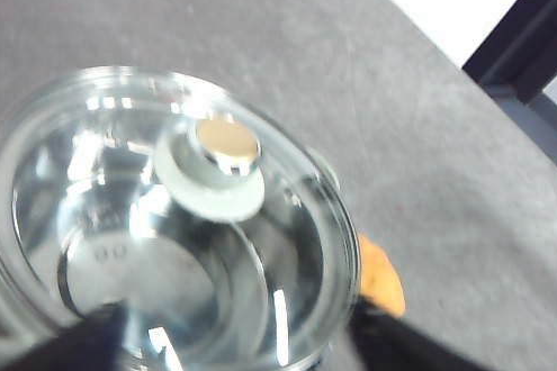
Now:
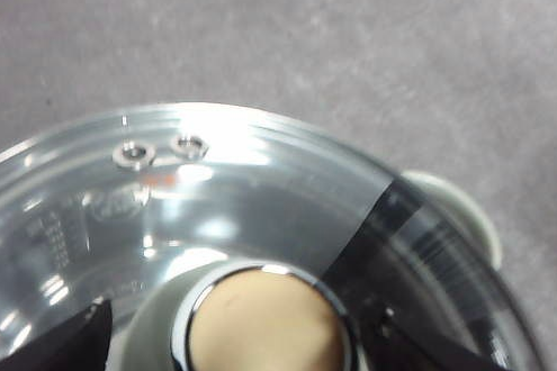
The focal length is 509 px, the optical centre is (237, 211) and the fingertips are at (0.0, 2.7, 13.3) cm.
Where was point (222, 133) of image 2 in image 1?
[199, 93]
